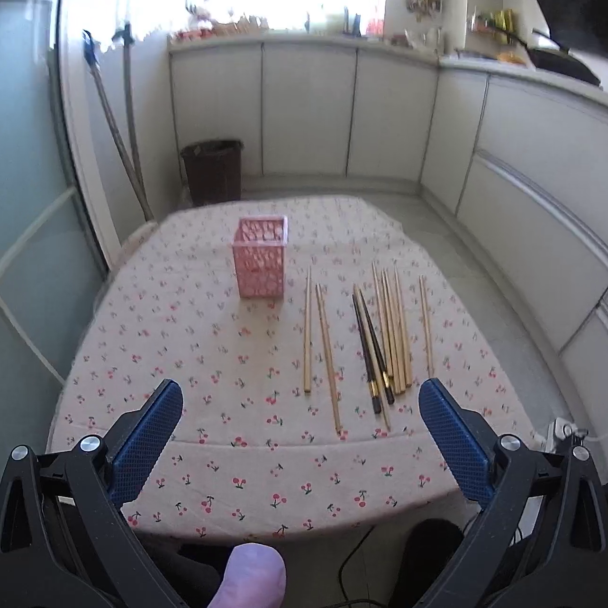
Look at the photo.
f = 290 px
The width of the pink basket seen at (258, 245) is 68 millimeters.
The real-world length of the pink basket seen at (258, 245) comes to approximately 122 millimeters.
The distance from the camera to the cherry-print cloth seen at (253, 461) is 264 millimeters.
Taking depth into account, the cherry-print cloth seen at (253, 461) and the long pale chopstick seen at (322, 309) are 232 millimeters apart.
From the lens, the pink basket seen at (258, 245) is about 372 millimeters away.
